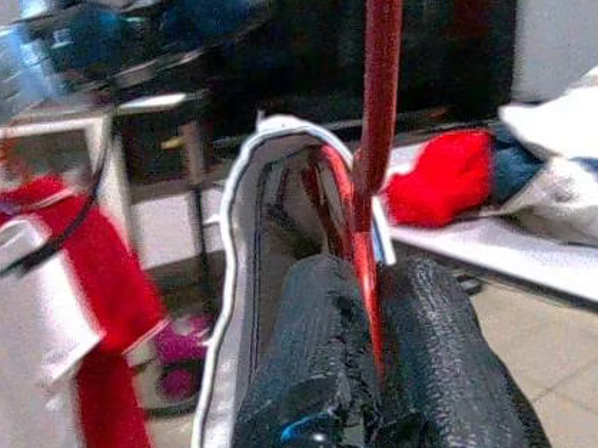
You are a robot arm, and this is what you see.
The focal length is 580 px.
extra camera distance the surface at (x=85, y=412) compared to the surface at (x=235, y=0) = 68.9 cm
extra camera distance the surface at (x=118, y=238) compared to the surface at (x=7, y=118) = 57.8 cm
the surface at (x=85, y=412) / the surface at (x=235, y=0) distance = 87.9 cm
the surface at (x=0, y=317) observed depth = 89.4 cm
direct distance the surface at (x=0, y=317)–the surface at (x=118, y=238) = 21.0 cm
sensor-to-surface at (x=56, y=380) distance = 86.8 cm
